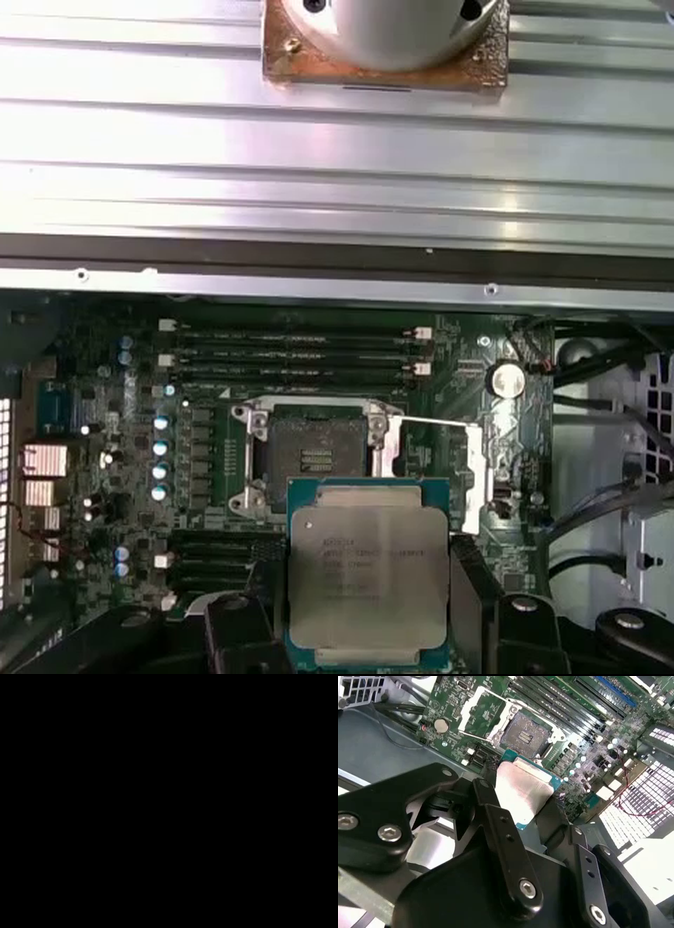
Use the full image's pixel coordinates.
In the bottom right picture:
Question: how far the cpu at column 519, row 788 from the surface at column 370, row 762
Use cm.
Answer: 17.3 cm

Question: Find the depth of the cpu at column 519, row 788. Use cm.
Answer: 14.4 cm

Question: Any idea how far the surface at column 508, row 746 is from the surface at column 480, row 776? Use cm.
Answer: 20.3 cm

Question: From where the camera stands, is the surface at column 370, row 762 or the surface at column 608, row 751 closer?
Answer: The surface at column 370, row 762

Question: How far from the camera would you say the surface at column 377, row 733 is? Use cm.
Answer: 27.5 cm

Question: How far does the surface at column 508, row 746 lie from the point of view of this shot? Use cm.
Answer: 31.5 cm

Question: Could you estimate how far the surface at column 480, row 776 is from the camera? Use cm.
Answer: 12.5 cm

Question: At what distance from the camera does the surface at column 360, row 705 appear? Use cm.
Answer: 26.2 cm

